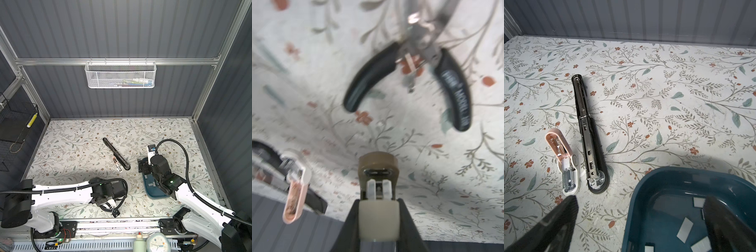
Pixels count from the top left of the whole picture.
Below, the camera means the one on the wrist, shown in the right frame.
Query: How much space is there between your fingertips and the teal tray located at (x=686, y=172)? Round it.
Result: The gap is 11 cm.
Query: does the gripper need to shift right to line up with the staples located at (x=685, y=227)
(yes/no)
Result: yes
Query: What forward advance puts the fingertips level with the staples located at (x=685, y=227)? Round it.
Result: Roughly 5 cm ahead of the tips.
